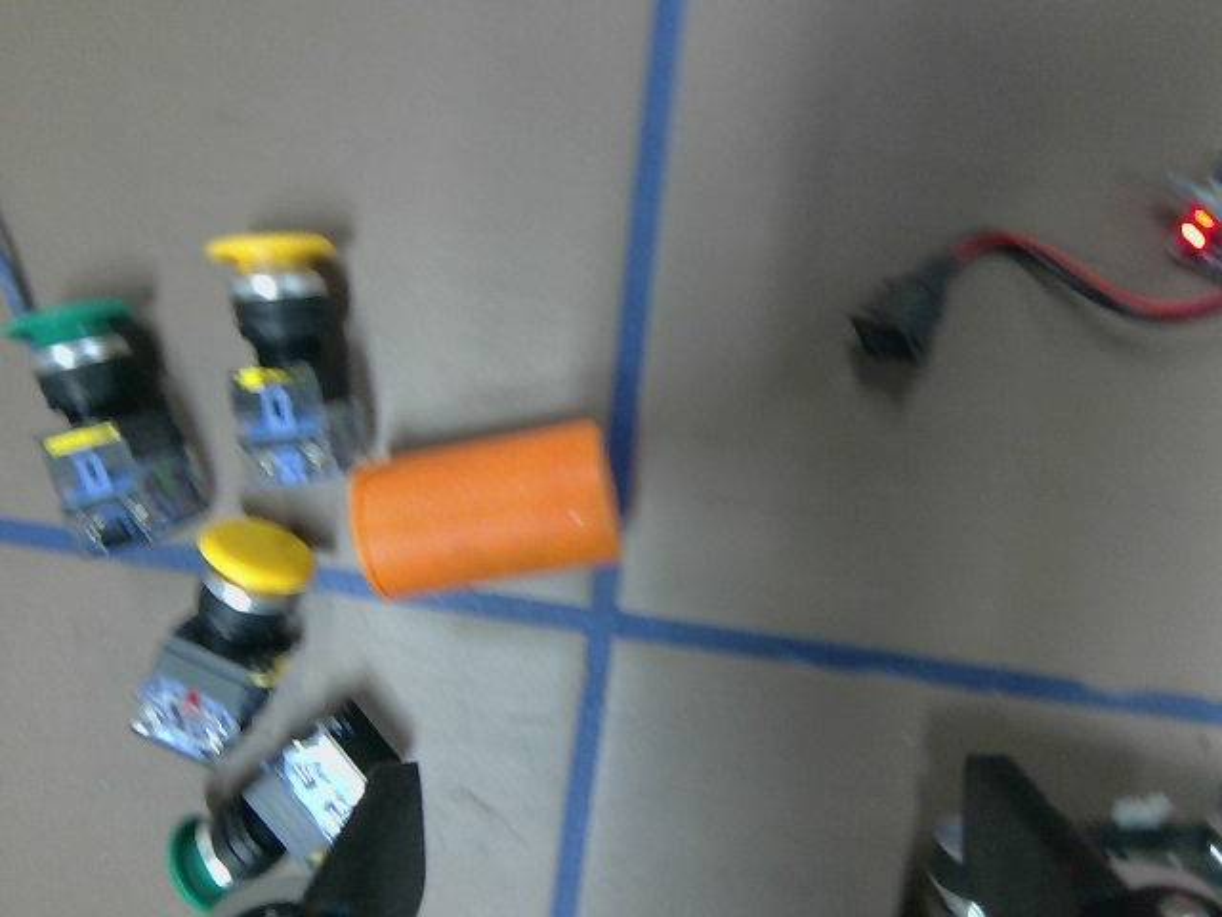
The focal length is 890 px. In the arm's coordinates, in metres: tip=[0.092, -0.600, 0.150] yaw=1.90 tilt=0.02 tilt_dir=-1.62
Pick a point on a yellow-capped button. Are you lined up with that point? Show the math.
Yellow-capped button: pixel (256, 554)
Spot straight below the gripper: (662, 573)
Gap right in the picture ≈ -0.137 m
Gap up in the picture ≈ 0.015 m
Picture right, in the arm's axes = (cos(yaw), sin(yaw)) = (cos(1.90), sin(1.90)) = (-0.323, 0.946)
Picture up, in the arm's axes = (-sin(yaw), cos(yaw)) = (-0.946, -0.323)
Move = gap right · picture right + gap up · picture up = -0.137 · (-0.323, 0.946) + 0.015 · (-0.946, -0.323) = (0.030, -0.134) m
New position = tip + move = (0.092, -0.600) + (0.030, -0.134) = (0.122, -0.734) m
Length of the move = √(0.030² + (-0.134)²) = 0.137 m
Lined up (within 0.02 m)? 0.137 ≥ 0.02, so no
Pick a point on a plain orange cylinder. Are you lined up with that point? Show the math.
Plain orange cylinder: pixel (516, 505)
Spot straight below the gripper: (662, 573)
Gap right in the picture ≈ -0.046 m
Gap up in the picture ≈ 0.033 m
Picture right, in the arm's axes = (cos(yaw), sin(yaw)) = (cos(1.90), sin(1.90)) = (-0.323, 0.946)
Picture up, in the arm's axes = (-sin(yaw), cos(yaw)) = (-0.946, -0.323)
Move = gap right · picture right + gap up · picture up = -0.046 · (-0.323, 0.946) + 0.033 · (-0.946, -0.323) = (-0.016, -0.054) m
New position = tip + move = (0.092, -0.600) + (-0.016, -0.054) = (0.076, -0.654) m
Length of the move = √((-0.016)² + (-0.054)²) = 0.056 m
Lined up (within 0.02 m)? 0.056 ≥ 0.02, so no
